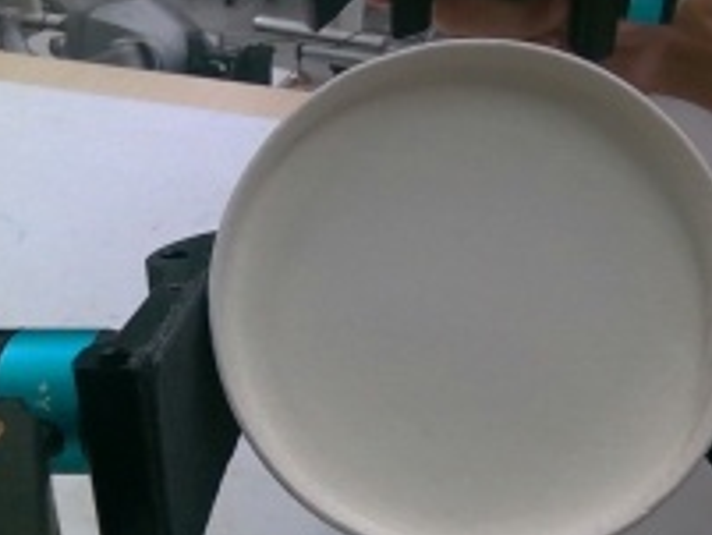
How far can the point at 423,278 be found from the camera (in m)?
0.081

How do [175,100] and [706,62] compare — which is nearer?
[706,62]

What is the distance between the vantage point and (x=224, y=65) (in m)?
2.032

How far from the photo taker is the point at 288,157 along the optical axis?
0.080 metres

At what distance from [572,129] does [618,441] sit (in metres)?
0.033

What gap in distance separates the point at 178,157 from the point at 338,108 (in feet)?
1.588

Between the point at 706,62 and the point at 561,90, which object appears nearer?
the point at 561,90

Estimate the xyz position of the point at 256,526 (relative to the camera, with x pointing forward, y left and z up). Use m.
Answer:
(0.288, 0.037, -0.097)

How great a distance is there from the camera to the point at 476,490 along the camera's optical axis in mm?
77

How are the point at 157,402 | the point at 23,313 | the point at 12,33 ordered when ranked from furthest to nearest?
the point at 12,33 → the point at 23,313 → the point at 157,402

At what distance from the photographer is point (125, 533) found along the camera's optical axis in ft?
0.250

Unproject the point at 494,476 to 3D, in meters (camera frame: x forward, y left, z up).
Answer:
(0.078, -0.014, -0.021)

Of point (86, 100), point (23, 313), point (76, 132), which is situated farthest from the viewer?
point (86, 100)

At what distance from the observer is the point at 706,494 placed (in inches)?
43.39

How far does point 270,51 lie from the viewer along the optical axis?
2.057m

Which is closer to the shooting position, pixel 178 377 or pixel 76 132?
pixel 178 377

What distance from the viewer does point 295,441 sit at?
8.0cm

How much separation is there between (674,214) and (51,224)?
43.3cm

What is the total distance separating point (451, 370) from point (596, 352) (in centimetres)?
1.5

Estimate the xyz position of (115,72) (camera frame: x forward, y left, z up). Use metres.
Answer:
(0.676, 0.207, 0.168)

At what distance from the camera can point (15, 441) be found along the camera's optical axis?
0.206 ft

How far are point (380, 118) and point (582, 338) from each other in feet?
0.102

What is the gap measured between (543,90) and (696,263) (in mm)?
24
